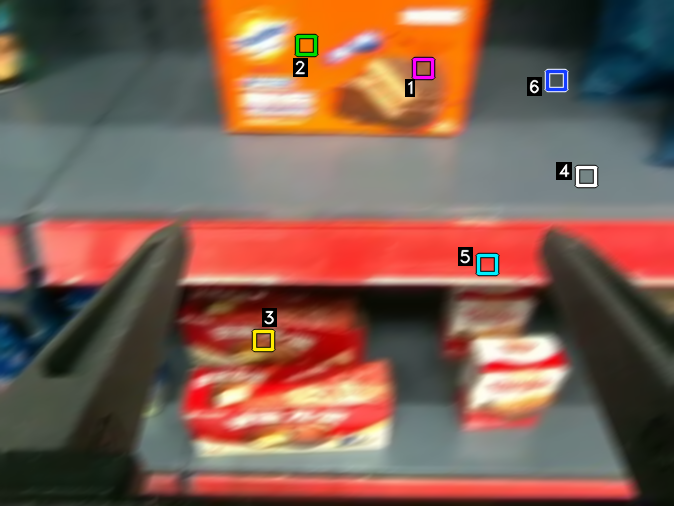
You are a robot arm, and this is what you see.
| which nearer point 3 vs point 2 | point 2 |
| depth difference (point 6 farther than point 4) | 113 millimetres |
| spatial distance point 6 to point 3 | 423 millimetres |
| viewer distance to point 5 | 299 millimetres |
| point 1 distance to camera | 325 millimetres |
